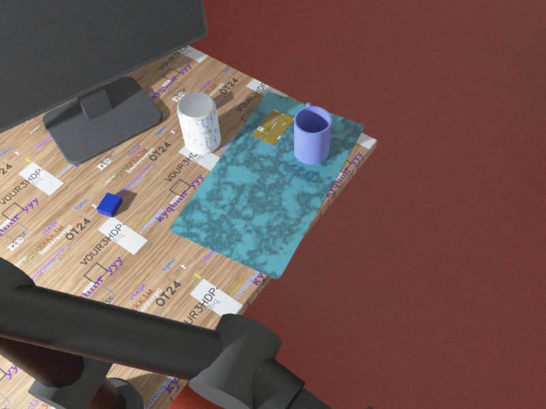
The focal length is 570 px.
Q: Straight-line distance, the mug seen at (312, 142) to the block seen at (109, 204)? [millimetres] Answer in JSON.
A: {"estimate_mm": 402}
Q: Estimate how far from the lens the can seen at (199, 123) is. [millimetres] Answer in JSON.
A: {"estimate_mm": 1071}
Q: What is the depth value of point (138, 104)? [millimetres] Answer in JSON.
A: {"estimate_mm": 1223}
Q: please estimate depth for the monitor seen at (85, 59)
[millimetres] Answer in JSON.
A: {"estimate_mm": 1078}
Q: I need to know: is the mug seen at (312, 142) nearer the camera than point (209, 78) is? Answer in JSON.
A: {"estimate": true}
Q: Tell me the distance from the camera to point (38, 264). [millimetres] Answer in JSON.
A: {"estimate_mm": 1022}
Q: The block seen at (109, 204) — depth? [millimetres] Answer in JSON.
A: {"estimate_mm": 1070}
Q: Calculate the distance from point (479, 311) to the can seen at (199, 123). [millimetres] Answer in JSON.
A: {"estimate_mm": 1288}
